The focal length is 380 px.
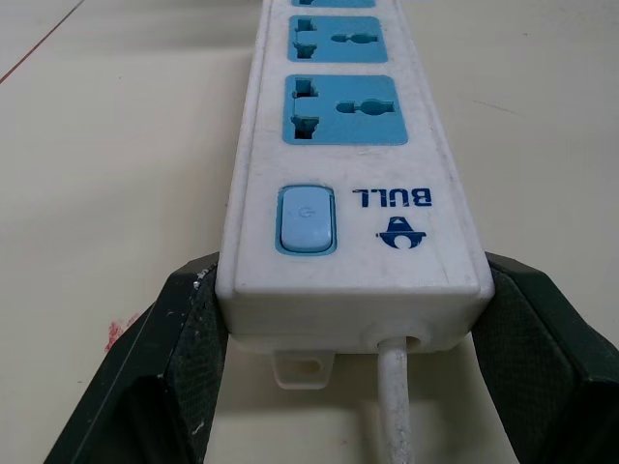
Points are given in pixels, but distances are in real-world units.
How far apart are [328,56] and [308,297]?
0.090 metres

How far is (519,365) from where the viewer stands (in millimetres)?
70

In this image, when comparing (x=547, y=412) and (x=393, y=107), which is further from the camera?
(x=393, y=107)

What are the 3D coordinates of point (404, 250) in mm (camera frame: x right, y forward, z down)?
(20, 80, 4)

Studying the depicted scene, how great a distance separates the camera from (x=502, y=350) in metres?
0.076

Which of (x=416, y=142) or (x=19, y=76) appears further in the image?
(x=19, y=76)

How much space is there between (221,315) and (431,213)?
0.170 feet

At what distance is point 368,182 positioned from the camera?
92 millimetres

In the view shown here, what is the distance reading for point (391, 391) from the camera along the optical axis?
0.264 ft

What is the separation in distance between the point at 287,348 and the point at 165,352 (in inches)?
1.34

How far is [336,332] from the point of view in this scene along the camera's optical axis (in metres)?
0.084

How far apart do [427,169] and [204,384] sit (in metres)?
0.070

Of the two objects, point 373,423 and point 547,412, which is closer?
point 547,412

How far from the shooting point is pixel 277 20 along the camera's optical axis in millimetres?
145

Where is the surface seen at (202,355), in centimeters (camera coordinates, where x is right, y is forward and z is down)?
(-2.0, 7.1, 2.3)

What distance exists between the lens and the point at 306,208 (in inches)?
3.37

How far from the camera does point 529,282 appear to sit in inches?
2.85

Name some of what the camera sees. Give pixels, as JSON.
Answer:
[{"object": "white cord", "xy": [396, 405]}]
